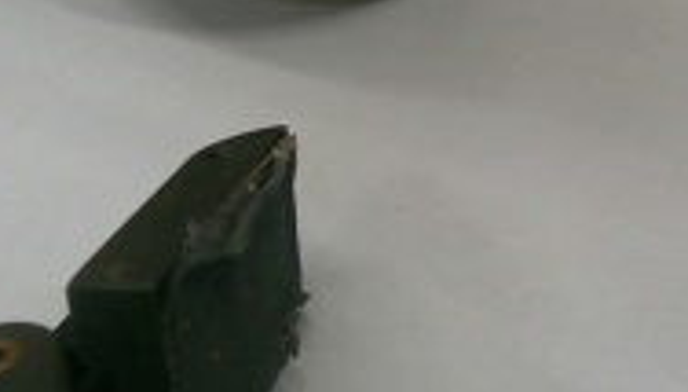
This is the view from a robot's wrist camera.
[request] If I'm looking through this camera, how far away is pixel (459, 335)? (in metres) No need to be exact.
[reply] 0.10 metres
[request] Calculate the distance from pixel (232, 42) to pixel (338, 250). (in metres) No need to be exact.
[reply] 0.04 metres
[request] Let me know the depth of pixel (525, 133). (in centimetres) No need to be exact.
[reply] 12 centimetres
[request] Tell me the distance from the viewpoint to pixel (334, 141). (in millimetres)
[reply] 121 millimetres
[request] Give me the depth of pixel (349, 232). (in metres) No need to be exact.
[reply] 0.11 metres
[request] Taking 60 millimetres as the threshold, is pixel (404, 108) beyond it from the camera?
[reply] Yes
